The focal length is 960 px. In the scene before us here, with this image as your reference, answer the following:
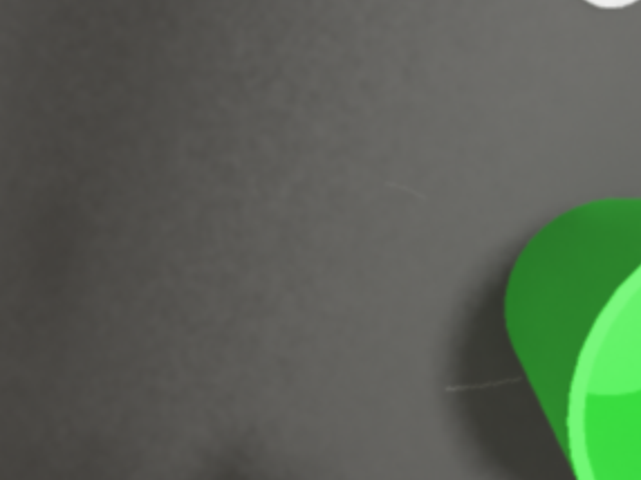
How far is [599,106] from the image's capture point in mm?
276

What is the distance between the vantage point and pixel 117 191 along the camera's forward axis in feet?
0.864

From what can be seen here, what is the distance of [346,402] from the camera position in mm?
284

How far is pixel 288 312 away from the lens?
0.908 ft

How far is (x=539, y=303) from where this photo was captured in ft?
0.801

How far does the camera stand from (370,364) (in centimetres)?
28.3
